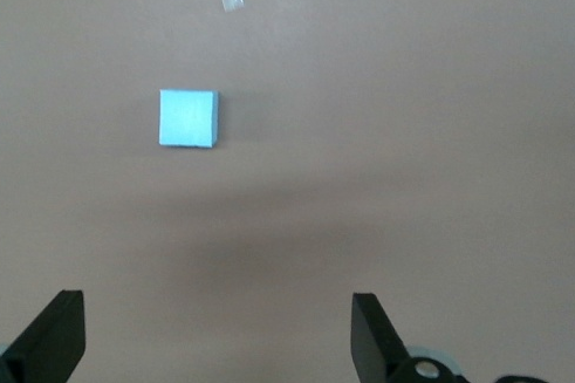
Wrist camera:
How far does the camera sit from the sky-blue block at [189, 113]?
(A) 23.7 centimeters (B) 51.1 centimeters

B

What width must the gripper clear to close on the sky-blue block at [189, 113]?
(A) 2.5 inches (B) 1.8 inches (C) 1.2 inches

A

